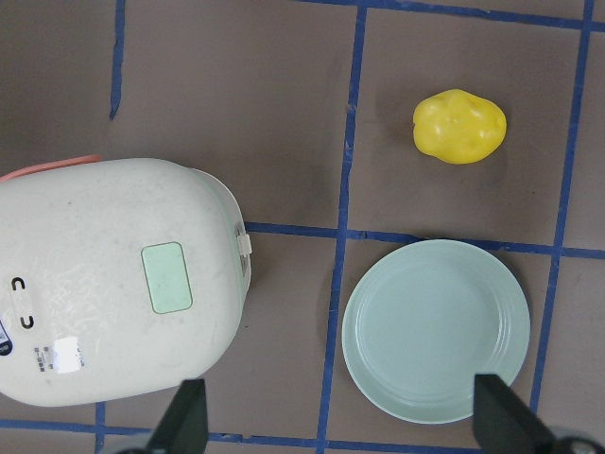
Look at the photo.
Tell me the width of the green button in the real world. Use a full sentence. In reality, the green button is 2.5 centimetres wide.
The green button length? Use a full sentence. The actual length of the green button is close to 4.5 centimetres.
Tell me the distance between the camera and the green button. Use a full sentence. Seen from the camera, the green button lies at a depth of 28.3 centimetres.
